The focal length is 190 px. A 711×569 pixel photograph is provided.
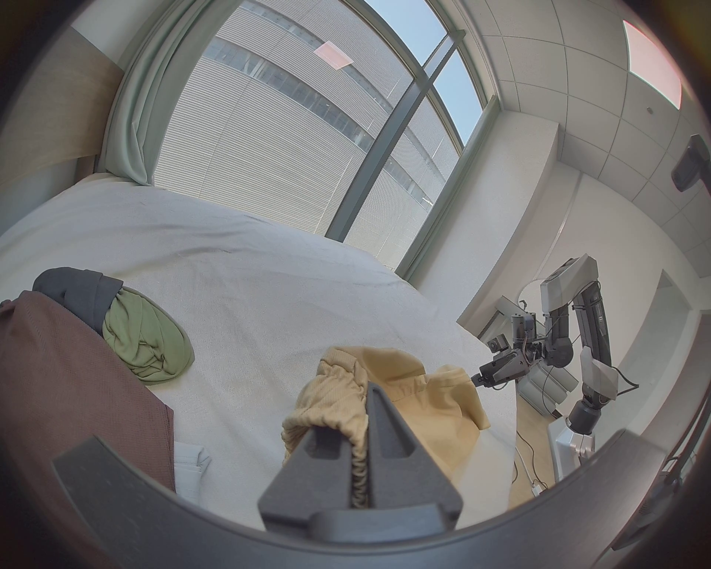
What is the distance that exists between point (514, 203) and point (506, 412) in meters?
2.040

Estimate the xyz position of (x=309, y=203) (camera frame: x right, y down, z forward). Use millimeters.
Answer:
(-333, -594, 1328)

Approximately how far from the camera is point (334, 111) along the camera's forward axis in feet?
3.299

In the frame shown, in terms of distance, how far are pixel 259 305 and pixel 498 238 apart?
2173 millimetres

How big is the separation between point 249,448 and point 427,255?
222.6 centimetres

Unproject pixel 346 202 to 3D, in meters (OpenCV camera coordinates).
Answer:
(-0.070, -0.658, 1.462)

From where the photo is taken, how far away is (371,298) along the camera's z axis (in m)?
0.733

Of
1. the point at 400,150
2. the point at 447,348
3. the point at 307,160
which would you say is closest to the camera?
the point at 447,348

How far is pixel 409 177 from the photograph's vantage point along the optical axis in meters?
1.615

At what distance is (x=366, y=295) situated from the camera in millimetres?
734

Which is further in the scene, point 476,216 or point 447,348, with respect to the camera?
point 476,216

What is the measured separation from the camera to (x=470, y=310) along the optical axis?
2.030 metres

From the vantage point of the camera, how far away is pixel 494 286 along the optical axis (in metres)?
2.130

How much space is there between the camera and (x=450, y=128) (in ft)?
5.099

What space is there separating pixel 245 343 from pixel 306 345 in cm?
11.0

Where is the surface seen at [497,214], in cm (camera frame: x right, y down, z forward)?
(148.9, -73.8, 165.6)

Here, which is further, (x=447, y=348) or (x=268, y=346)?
(x=447, y=348)

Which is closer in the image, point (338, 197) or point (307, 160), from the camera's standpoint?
point (307, 160)

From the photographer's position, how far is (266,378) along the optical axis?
239mm

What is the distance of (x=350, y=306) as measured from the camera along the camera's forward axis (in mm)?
574

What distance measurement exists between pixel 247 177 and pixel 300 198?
396 mm

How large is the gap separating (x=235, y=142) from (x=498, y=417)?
161.7cm

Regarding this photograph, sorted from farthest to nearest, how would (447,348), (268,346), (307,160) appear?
1. (307,160)
2. (447,348)
3. (268,346)
